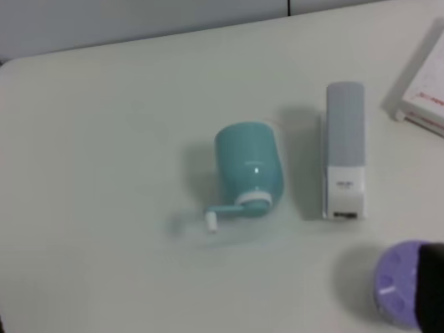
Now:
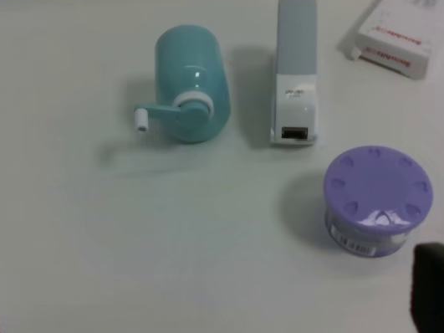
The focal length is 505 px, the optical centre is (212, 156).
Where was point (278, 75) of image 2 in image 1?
[330, 166]
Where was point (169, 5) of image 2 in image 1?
[218, 58]
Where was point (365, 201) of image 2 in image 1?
[410, 301]
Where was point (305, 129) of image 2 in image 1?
[355, 213]
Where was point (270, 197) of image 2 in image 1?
[324, 272]
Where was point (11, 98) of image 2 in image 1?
[86, 167]
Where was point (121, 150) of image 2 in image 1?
[189, 222]
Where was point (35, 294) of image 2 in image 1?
out of view
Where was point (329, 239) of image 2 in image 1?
[377, 314]
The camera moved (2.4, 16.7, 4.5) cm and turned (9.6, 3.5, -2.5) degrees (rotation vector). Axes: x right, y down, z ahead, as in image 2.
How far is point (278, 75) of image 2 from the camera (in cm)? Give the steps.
Same point in image 1: (330, 166)
Lens distortion: small
With the camera's turn undone = (330, 166) rotated by (-9.6, -3.5, 2.5) degrees = (297, 256)
Parallax in y = 256 - 75 = 181 px
Pixels from centre = 256 - 156 = 100 px
Depth = (focal length × move down - pixels from centre × move ahead) / parallax = (505 × 16.7 - 100 × 4.5) / 181 = (8433.5 - 450) / 181 = 7983.5 / 181 = 44.1 cm
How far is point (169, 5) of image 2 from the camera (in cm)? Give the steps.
Same point in image 1: (218, 58)
Lens distortion: small
With the camera's turn undone = (218, 58) rotated by (-9.6, -3.5, 2.5) degrees = (190, 143)
Parallax in y = 143 - 5 = 138 px
Pixels from centre = 143 - 156 = -13 px
Depth = (focal length × move down - pixels from centre × move ahead) / parallax = (505 × 16.7 - (-13) × 4.5) / 138 = (8433.5 - (-58.5)) / 138 = 8492 / 138 = 61.5 cm
